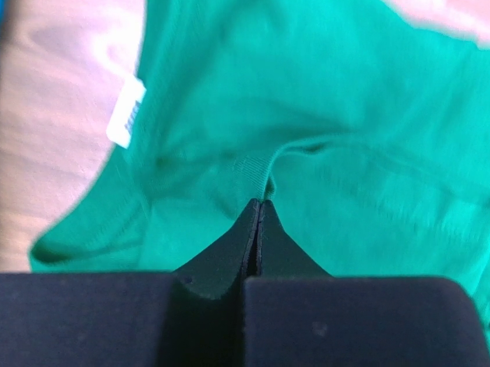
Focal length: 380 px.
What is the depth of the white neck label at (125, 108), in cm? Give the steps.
Actual size ≈ 3.3 cm
Opposite edges: (115, 143), (135, 77)
Size in pixels = √((135 - 115)² + (143 - 77)²) = 69 px
Distance = focal length × actual size / size in pixels = 380 × 3.3 / 69 = 18.2 cm
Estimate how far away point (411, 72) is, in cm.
18.0
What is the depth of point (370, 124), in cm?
18.5
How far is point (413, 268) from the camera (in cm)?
19.8
